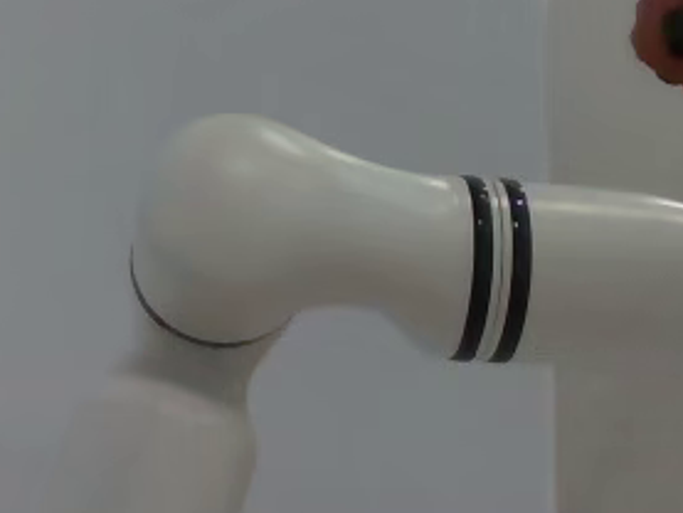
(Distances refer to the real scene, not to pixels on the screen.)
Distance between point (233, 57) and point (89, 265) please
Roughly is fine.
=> 16 cm.
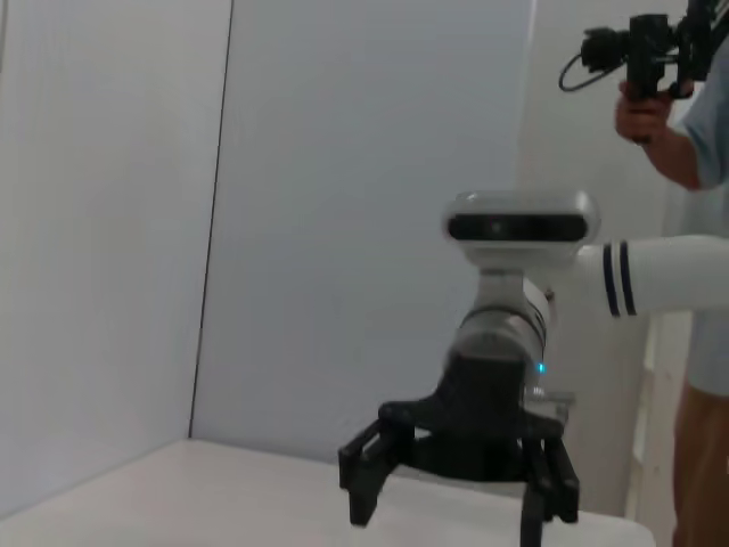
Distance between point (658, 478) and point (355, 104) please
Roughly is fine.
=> 133 cm.
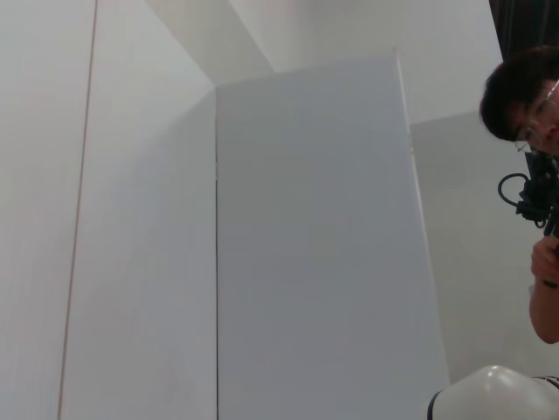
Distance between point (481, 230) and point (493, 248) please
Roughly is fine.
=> 8 cm.
